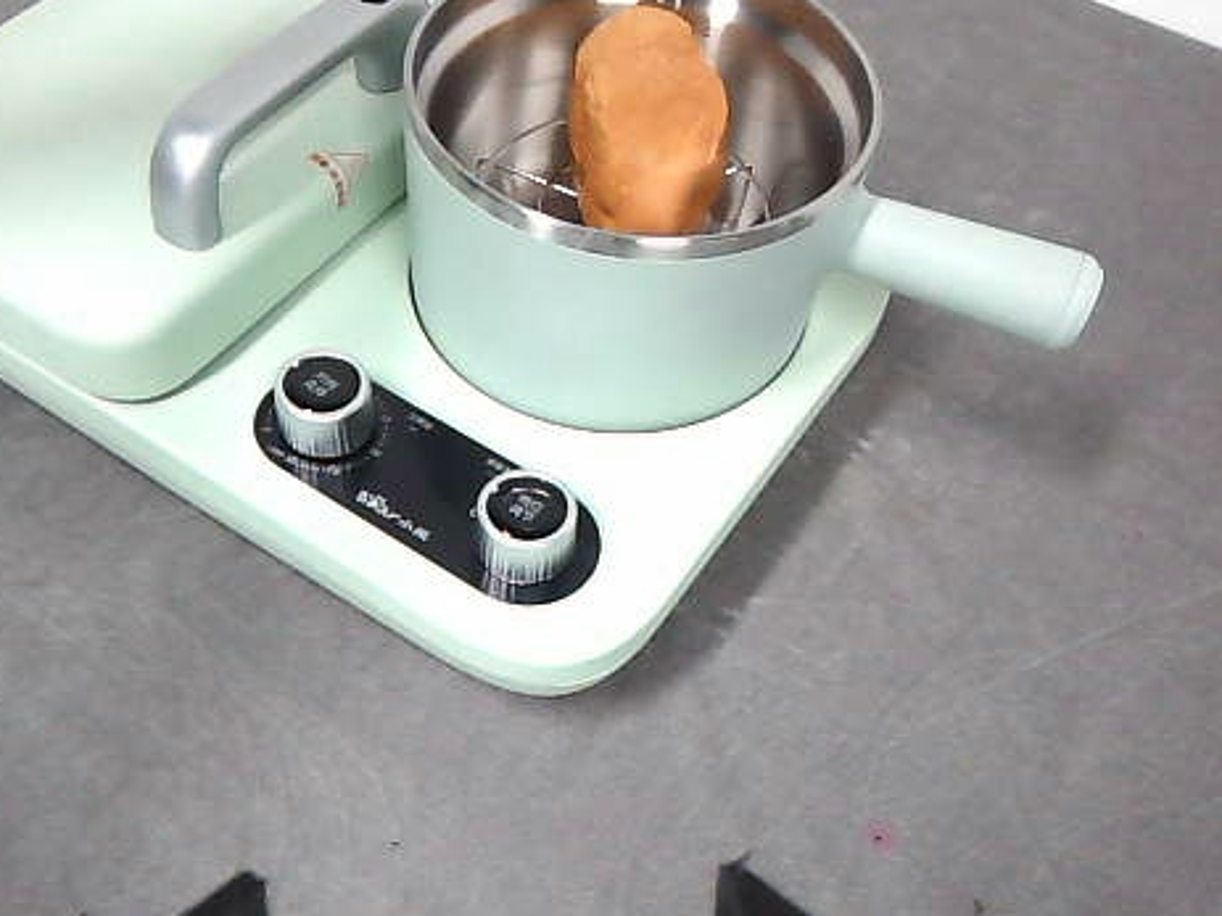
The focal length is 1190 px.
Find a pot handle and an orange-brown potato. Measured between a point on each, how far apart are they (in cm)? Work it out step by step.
Pot handle: at (1028, 286), depth ≈ 38.2 cm
Orange-brown potato: at (645, 106), depth ≈ 39.1 cm
Difference in the image plane ≈ 13.6 cm
Depth difference = 39.1 - 38.2 = 0.9 cm
Straight-line distance = sqrt(difference in the image plane^2 + depth difference^2) = sqrt(13.6^2 + 0.9^2) = 13.6 cm
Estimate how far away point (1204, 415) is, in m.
0.51
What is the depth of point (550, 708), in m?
0.43
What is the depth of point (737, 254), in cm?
36.1
